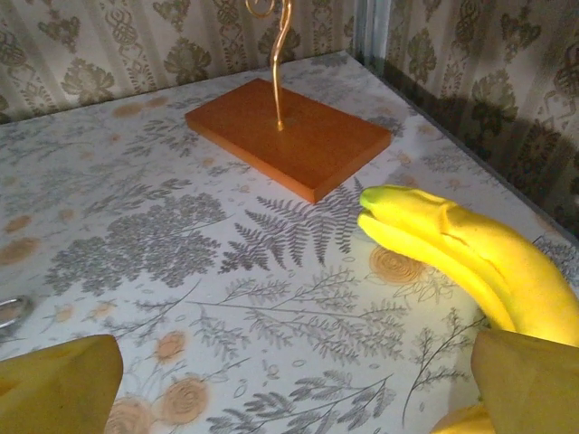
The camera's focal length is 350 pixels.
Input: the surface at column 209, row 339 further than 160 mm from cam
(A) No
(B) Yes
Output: B
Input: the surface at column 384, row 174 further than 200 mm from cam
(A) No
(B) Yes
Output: B
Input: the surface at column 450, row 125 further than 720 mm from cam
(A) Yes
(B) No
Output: B
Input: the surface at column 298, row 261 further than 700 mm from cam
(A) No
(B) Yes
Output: A
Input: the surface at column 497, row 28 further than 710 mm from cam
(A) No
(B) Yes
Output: A
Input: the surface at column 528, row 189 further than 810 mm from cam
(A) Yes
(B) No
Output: B
